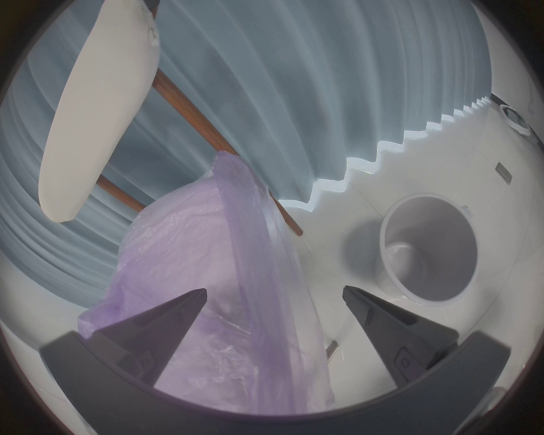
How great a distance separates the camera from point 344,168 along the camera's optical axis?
564mm

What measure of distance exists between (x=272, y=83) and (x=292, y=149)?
0.216 m

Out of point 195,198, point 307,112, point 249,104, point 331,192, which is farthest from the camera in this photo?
point 331,192

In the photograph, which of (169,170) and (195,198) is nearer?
(195,198)

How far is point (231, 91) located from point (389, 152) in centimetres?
73.7

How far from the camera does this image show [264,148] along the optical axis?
0.442 metres

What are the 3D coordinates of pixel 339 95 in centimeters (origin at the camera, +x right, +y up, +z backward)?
(23.3, 42.3, -38.1)

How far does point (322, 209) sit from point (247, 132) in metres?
0.419

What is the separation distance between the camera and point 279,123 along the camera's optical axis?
39.5cm

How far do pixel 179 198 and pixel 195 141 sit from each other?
0.869ft

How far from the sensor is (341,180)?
59.1cm

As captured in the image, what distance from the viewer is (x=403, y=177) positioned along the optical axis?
0.480 metres

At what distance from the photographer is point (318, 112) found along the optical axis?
1.206ft

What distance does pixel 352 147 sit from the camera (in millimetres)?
558

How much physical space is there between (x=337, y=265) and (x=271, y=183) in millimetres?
402

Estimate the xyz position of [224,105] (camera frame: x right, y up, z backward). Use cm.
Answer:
(-13.1, 31.2, -33.4)

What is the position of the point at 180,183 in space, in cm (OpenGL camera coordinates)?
(-31.9, 12.2, -45.4)

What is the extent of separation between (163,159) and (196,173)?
0.391ft

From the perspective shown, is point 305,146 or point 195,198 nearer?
point 195,198

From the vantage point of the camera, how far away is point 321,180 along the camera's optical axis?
0.688 m

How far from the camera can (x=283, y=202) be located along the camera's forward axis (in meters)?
0.723

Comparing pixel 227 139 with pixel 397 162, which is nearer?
pixel 227 139

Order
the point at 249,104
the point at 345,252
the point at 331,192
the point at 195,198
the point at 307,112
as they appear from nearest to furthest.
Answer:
the point at 195,198, the point at 249,104, the point at 307,112, the point at 345,252, the point at 331,192
